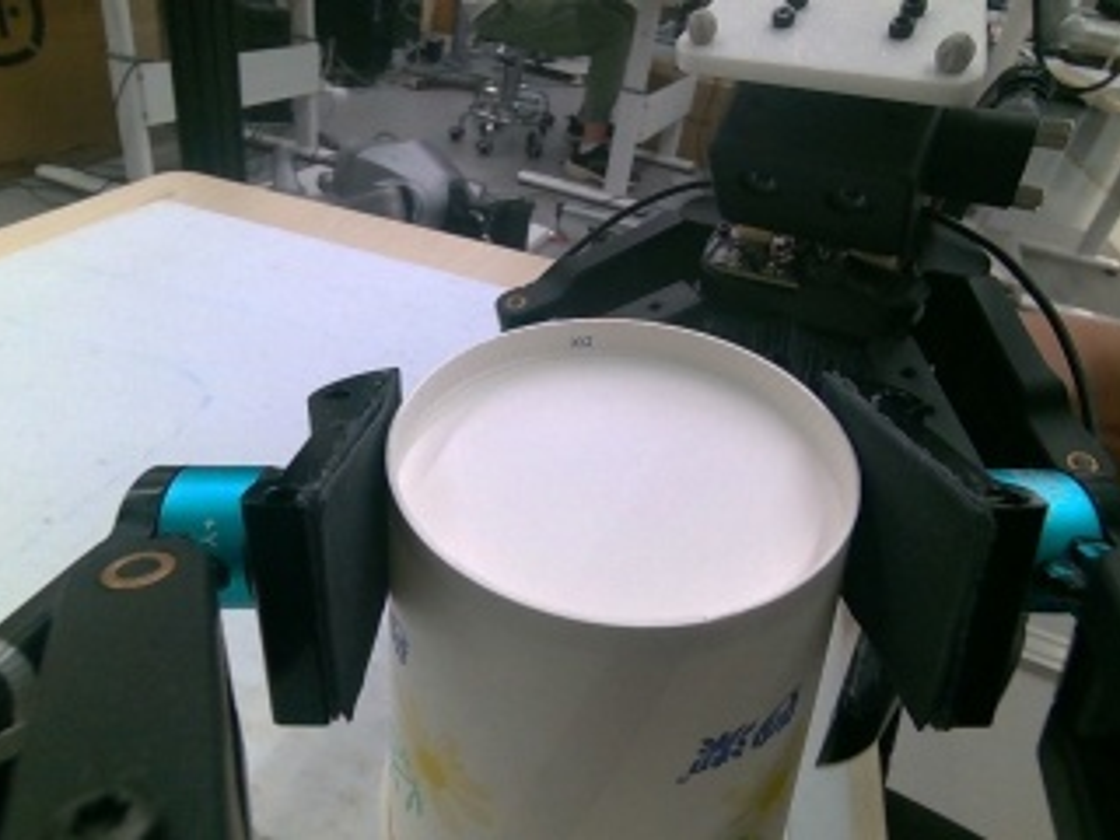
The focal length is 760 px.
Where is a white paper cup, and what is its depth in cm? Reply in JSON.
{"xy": [624, 470], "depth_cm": 9.3}
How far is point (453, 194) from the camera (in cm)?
198.3
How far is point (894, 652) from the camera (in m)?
0.084
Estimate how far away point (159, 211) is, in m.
0.553
